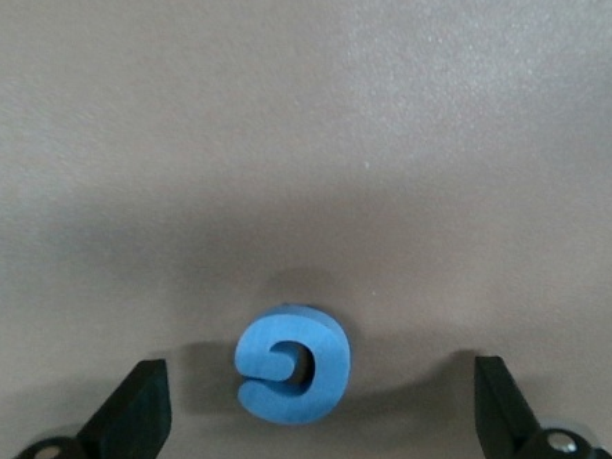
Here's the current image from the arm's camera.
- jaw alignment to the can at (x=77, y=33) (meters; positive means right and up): Can not visible
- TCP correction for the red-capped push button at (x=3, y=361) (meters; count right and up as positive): Not in this picture
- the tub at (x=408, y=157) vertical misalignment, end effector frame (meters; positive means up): Not in this picture
